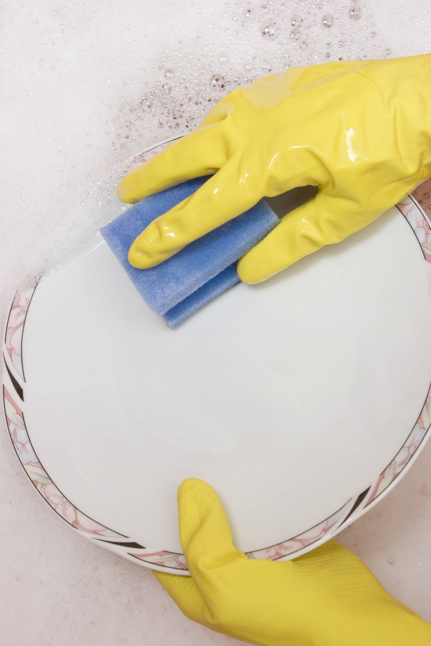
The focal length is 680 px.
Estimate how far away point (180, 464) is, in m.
0.44
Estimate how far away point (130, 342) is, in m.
0.44
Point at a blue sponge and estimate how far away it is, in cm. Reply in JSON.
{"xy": [193, 260], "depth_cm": 40.1}
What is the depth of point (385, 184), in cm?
39.5
